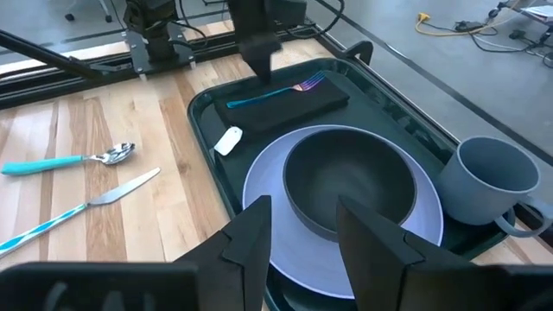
The side offset from the fingertips to the lavender plate at [260, 187] works out to 1.3 inches to the left.
Seen from the wrist camera, the small white tag at [228, 141] is offset from the fingertips by 3.6 inches to the left.
Moving straight along its axis, the tool tip reaches the level of the lavender plate at [260, 187] after 10.0 inches.
Seen from the camera, the dark green tray at [200, 121] lies at a depth of 19.9 inches.
Measured sideways from the fingers, the position of the dark green tray at [200, 121] is 5.9 inches to the left.
Ignoring sideways offset, the small white tag at [228, 141] is ahead of the fingertips along the gripper's axis by 13.5 inches.
The dark bowl at [350, 176] sits 11.2 inches from the gripper's fingertips.
